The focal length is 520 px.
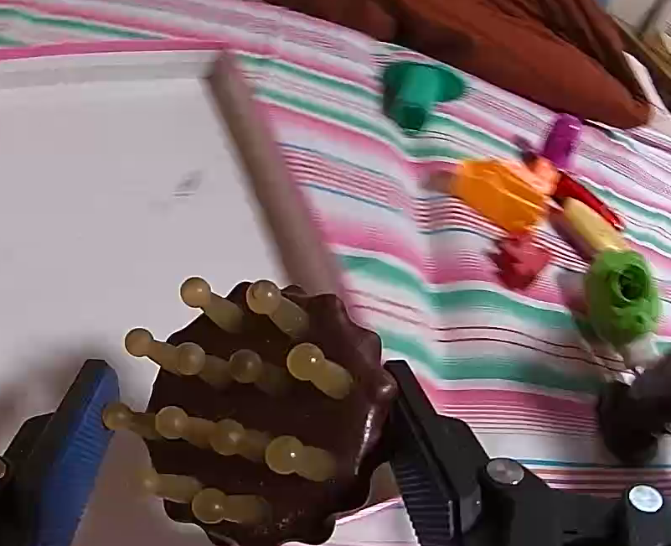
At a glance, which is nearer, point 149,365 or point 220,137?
point 149,365

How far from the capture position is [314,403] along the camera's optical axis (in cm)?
10.1

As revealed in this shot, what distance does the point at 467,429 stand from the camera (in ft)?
0.310

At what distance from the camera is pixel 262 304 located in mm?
108

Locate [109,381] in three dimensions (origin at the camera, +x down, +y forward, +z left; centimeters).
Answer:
(2.5, 10.5, 5.0)

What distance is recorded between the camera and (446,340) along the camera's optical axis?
27.5 centimetres

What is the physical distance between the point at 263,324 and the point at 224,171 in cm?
18.6

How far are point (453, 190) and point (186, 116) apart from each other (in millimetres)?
184

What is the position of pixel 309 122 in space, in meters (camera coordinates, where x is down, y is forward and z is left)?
(-0.102, 0.340, 0.016)

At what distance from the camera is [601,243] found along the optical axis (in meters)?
0.353

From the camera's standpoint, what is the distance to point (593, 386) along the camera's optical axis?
0.930ft

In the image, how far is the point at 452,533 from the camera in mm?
74

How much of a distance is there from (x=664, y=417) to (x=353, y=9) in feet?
1.458

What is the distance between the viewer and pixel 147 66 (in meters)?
0.304

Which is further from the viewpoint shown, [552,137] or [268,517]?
[552,137]

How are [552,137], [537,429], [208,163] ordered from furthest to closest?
[552,137], [208,163], [537,429]

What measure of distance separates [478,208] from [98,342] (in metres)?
0.251
